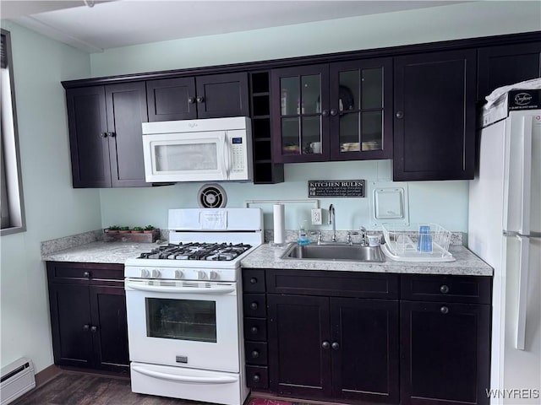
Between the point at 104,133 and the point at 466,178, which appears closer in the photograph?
the point at 466,178

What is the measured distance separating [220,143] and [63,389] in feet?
6.63

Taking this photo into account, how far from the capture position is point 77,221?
2.95m

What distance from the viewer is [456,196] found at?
2498 millimetres

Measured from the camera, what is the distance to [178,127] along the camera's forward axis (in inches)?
98.6

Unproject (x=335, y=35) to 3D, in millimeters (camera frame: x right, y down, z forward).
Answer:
(472, -1219, 2633)

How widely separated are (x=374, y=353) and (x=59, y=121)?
2782 millimetres

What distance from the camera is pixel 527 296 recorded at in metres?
1.71

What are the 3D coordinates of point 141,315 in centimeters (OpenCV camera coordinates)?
(-83, 73, 233)

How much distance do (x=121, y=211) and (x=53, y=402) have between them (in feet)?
4.85

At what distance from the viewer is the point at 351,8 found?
245 centimetres

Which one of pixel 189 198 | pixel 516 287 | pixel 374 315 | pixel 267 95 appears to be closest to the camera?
pixel 516 287

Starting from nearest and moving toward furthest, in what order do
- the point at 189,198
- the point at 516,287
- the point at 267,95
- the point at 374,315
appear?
the point at 516,287 → the point at 374,315 → the point at 267,95 → the point at 189,198

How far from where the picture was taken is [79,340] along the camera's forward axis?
261 centimetres

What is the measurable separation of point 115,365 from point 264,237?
1.39 m

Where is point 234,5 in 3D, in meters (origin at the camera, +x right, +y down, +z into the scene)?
(-0.23, -1.28, 2.35)

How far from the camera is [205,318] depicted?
2.27m

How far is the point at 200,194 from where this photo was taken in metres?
2.94

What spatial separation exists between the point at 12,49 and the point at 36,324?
6.23 ft

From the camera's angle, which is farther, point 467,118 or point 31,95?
point 31,95

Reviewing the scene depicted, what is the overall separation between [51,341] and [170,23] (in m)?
2.49

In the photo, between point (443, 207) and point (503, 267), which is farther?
point (443, 207)

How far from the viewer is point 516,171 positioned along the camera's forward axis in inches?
66.2
